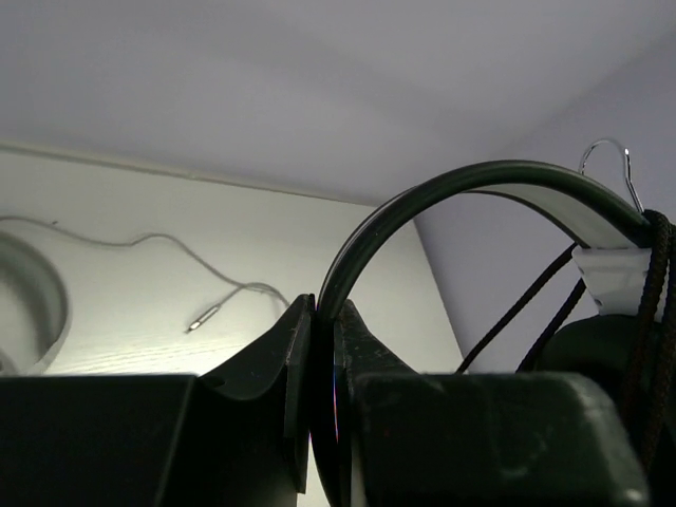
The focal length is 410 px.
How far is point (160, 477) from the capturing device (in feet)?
0.110

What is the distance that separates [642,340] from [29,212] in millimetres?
584

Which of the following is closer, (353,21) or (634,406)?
(634,406)

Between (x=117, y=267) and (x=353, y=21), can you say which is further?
(x=117, y=267)

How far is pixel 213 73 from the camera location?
49.4 cm

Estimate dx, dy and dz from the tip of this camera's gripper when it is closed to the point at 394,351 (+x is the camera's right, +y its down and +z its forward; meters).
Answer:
(0.104, 0.152, 0.611)

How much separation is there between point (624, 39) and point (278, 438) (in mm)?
810

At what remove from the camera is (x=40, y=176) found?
503mm

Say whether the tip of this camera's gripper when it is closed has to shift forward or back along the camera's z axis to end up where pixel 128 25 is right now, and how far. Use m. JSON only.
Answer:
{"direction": "forward", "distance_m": 0.264}

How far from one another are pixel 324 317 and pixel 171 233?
1.704 feet

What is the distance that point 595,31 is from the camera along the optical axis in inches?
23.50

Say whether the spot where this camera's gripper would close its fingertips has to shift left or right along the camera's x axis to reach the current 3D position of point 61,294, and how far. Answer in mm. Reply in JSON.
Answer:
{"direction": "left", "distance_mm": 288}

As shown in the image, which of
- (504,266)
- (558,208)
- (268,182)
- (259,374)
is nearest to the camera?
(259,374)

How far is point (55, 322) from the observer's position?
42.1cm

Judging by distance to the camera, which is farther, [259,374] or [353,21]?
[353,21]

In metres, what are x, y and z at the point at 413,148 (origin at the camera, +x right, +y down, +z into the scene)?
(0.133, -0.204, 0.758)

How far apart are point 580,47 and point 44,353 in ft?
2.641

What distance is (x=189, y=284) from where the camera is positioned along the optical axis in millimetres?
567

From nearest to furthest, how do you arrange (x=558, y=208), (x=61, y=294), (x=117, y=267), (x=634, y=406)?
(x=634, y=406) → (x=558, y=208) → (x=61, y=294) → (x=117, y=267)

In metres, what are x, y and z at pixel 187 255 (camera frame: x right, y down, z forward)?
(-0.217, -0.006, 0.584)

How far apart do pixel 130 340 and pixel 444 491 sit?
53.5cm

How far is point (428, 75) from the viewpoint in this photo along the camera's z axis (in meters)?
0.594

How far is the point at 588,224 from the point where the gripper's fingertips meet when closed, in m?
0.102

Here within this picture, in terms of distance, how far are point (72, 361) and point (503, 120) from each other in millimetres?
756

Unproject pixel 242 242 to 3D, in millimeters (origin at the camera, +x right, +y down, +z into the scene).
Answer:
(-156, -27, 652)

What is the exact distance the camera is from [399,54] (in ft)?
1.786

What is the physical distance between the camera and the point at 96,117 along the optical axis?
50.8 cm
